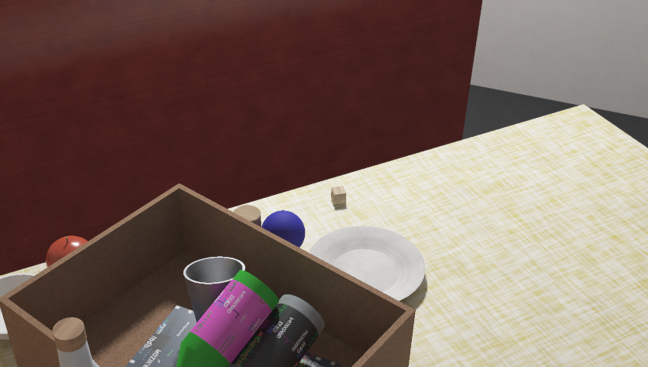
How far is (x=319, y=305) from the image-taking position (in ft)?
3.587

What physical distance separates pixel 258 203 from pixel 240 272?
1.210 ft

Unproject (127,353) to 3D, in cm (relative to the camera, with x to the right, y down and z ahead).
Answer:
(-25.6, 22.2, 107.6)

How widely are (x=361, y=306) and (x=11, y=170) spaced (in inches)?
31.61

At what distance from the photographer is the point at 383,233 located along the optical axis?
1.262m

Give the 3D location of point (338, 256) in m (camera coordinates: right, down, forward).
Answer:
(0.022, 0.109, 1.236)

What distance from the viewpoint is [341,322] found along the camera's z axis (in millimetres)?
1080

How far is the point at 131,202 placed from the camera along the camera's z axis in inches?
66.31

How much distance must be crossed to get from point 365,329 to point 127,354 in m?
0.312

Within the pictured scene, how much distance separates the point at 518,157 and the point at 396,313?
22.28 inches

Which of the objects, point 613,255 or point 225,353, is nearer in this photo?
point 225,353

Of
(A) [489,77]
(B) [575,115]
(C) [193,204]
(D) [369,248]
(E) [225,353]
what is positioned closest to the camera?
(E) [225,353]

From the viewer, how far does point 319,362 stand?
3.401 ft

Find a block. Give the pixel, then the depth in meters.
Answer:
(338, 195), 1.334 meters

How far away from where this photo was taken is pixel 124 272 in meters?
1.146

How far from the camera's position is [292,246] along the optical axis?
3.529 feet

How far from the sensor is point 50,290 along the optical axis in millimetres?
1041

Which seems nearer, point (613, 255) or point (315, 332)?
point (315, 332)
